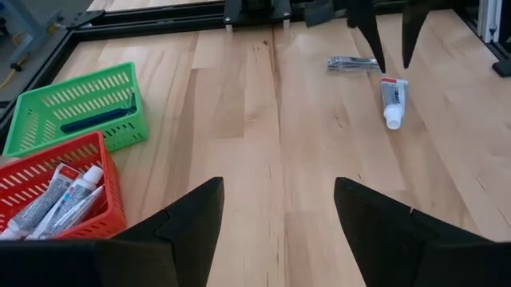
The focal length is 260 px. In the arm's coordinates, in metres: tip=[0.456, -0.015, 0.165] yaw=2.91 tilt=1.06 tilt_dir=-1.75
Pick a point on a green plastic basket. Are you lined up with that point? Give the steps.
Green plastic basket: at (56, 104)
Where the gripper would land if it went straight down: (285, 284)
Offset right in the picture ≈ -0.308 m
Offset up in the picture ≈ 0.222 m
Picture right, in the arm's axes = (cos(yaw), sin(yaw)) = (cos(2.91), sin(2.91)) = (-0.973, 0.230)
Picture up, in the arm's axes = (-sin(yaw), cos(yaw)) = (-0.230, -0.973)
Move = offset right * picture right + offset up * picture up = -0.308 * (-0.973, 0.230) + 0.222 * (-0.230, -0.973) = (0.249, -0.287) m
Goal = tip + move = (0.456, -0.015) + (0.249, -0.287) = (0.705, -0.302) m
Length of the move = sqrt(0.249^2 + (-0.287)^2) = 0.380 m
Lined up (within 0.02 m)? 0.380 >= 0.02, so no
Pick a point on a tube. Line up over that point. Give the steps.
Tube: at (21, 224)
Where the gripper would land if it went straight down: (285, 284)
Offset right in the picture ≈ -0.273 m
Offset up in the picture ≈ 0.056 m
Picture right, in the arm's axes = (cos(yaw), sin(yaw)) = (cos(2.91), sin(2.91)) = (-0.973, 0.230)
Picture up, in the arm's axes = (-sin(yaw), cos(yaw)) = (-0.230, -0.973)
Move = offset right * picture right + offset up * picture up = -0.273 * (-0.973, 0.230) + 0.056 * (-0.230, -0.973) = (0.253, -0.117) m
Goal = tip + move = (0.456, -0.015) + (0.253, -0.117) = (0.709, -0.132) m
Length of the move = sqrt(0.253^2 + (-0.117)^2) = 0.279 m
Lined up before moving (within 0.02 m)? 0.279 >= 0.02, so no
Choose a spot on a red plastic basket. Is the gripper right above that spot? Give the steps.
Red plastic basket: at (25, 175)
Where the gripper would land if it went straight down: (285, 284)
Offset right in the picture ≈ -0.282 m
Offset up in the picture ≈ 0.104 m
Picture right, in the arm's axes = (cos(yaw), sin(yaw)) = (cos(2.91), sin(2.91)) = (-0.973, 0.230)
Picture up, in the arm's axes = (-sin(yaw), cos(yaw)) = (-0.230, -0.973)
Move = offset right * picture right + offset up * picture up = -0.282 * (-0.973, 0.230) + 0.104 * (-0.230, -0.973) = (0.250, -0.166) m
Goal = tip + move = (0.456, -0.015) + (0.250, -0.166) = (0.706, -0.181) m
Length of the move = sqrt(0.250^2 + (-0.166)^2) = 0.300 m
Lined up (within 0.02 m)? 0.300 >= 0.02, so no
